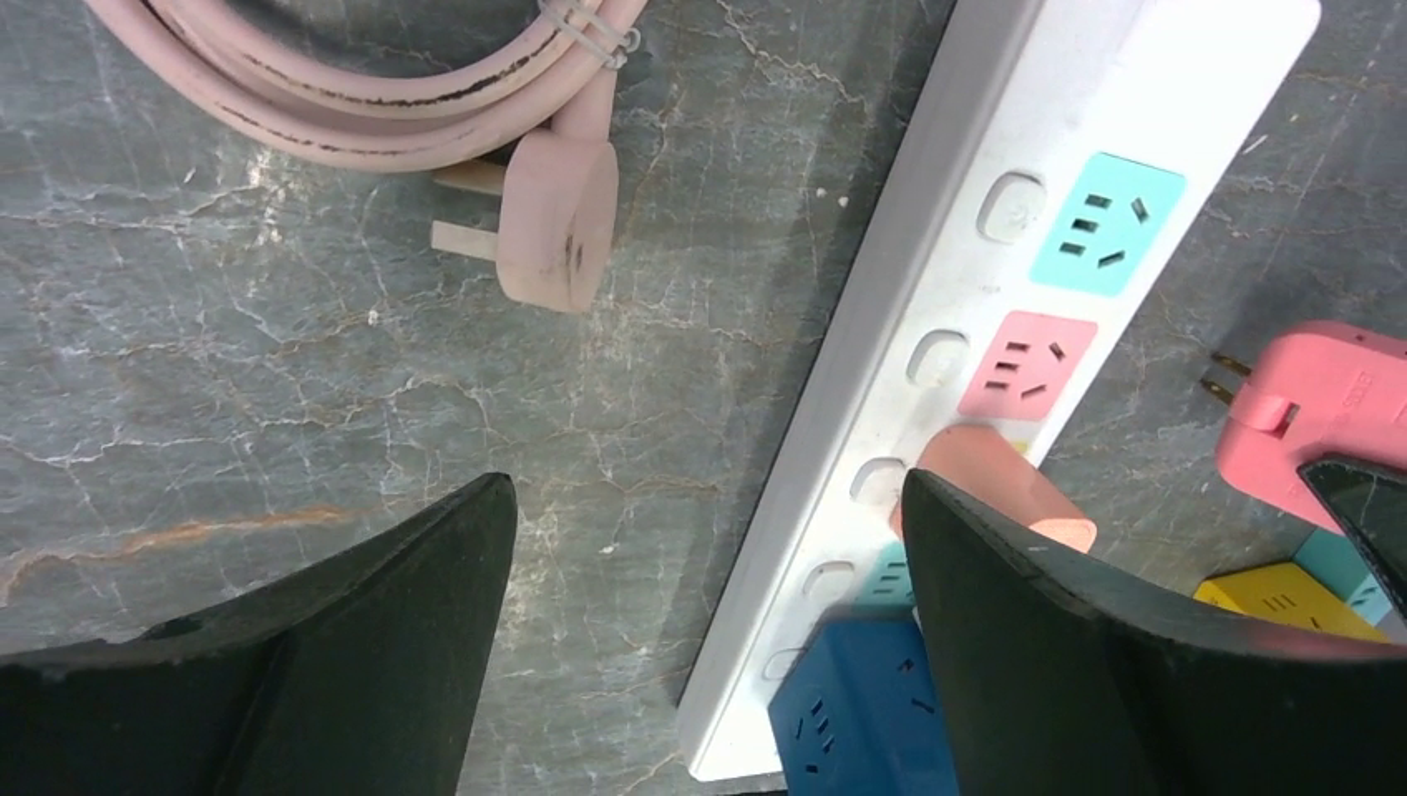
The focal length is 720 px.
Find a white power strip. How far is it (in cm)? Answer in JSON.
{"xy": [1087, 90], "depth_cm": 15.6}
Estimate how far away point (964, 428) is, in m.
0.206
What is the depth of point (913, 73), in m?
0.175
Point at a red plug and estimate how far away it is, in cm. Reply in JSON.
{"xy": [1316, 402], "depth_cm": 23.7}
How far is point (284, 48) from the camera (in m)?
0.125
